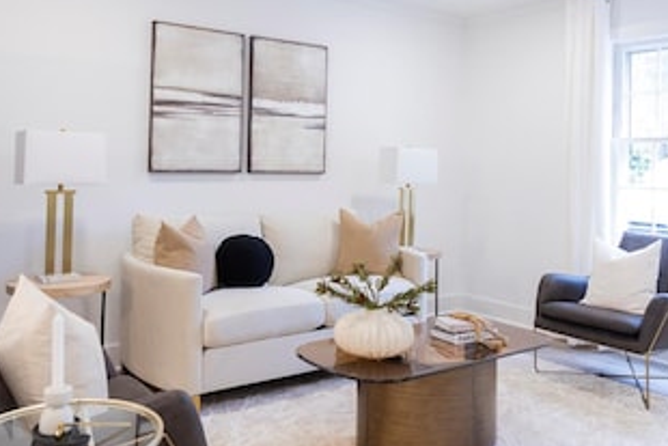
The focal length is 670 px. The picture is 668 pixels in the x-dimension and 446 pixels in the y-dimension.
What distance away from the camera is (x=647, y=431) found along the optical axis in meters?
3.52

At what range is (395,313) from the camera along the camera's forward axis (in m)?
3.05

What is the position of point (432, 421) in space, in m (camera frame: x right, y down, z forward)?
(0.42, 0.85, 3.01)

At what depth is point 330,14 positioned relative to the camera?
5095 mm

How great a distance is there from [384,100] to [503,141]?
1.12 m

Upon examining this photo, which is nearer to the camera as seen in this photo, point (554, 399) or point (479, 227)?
point (554, 399)

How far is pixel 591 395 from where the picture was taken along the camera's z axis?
4.03m

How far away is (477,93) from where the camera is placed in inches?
236

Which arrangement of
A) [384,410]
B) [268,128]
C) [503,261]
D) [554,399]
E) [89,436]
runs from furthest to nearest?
[503,261], [268,128], [554,399], [384,410], [89,436]

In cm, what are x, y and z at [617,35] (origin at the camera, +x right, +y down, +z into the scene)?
(212, -142, 503)

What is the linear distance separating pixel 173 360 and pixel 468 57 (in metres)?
3.95

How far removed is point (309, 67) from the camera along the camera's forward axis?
496 centimetres

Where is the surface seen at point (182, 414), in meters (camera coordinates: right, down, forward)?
(-0.46, 0.57, 2.03)

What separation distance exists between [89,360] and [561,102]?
4390mm

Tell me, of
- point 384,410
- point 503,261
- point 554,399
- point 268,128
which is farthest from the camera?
point 503,261

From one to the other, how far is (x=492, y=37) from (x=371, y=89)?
1.28 metres

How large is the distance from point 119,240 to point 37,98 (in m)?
1.00

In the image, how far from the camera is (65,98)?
3.89 meters

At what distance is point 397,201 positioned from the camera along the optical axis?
5.65 m

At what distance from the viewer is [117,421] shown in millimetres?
1864

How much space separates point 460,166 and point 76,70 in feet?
11.6

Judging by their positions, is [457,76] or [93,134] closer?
[93,134]

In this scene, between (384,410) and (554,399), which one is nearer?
(384,410)
